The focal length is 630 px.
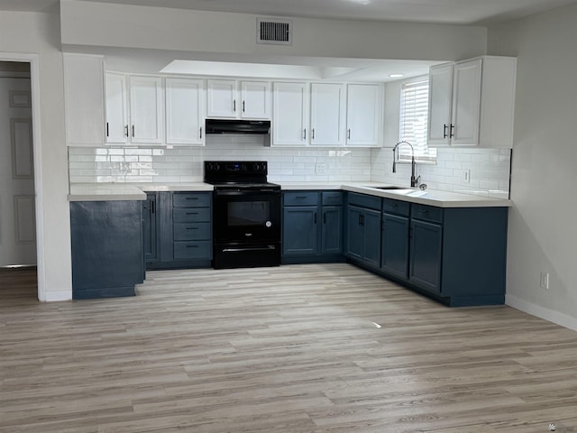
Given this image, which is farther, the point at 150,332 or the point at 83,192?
the point at 83,192

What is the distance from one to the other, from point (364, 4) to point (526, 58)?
4.98 feet

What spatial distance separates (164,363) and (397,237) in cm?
291

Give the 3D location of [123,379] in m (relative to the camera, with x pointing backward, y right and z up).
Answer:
(-3.71, -0.97, -0.96)

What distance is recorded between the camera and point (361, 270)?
7.07 metres

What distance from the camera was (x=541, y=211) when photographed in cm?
516

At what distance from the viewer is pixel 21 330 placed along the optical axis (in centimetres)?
466

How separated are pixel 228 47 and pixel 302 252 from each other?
283 cm

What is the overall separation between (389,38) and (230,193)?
8.12 feet

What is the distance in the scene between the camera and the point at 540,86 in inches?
203

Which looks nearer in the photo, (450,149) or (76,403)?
(76,403)

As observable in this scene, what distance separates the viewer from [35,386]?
358cm

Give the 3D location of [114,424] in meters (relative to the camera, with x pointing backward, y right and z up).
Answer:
(-3.10, -0.86, -1.03)

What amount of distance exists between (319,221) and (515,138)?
260 centimetres

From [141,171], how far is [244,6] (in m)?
2.93

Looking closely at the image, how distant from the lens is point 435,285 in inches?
216

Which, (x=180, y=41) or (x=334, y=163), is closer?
(x=180, y=41)

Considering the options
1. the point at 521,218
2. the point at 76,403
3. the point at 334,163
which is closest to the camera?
the point at 76,403

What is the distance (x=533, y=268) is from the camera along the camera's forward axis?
5.25m

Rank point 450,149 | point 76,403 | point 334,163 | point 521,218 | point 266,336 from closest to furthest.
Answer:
point 76,403, point 266,336, point 521,218, point 450,149, point 334,163

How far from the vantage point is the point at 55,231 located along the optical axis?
18.1ft

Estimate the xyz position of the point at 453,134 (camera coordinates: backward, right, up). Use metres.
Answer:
(-5.73, 1.51, 0.74)

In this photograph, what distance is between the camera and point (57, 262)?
555cm
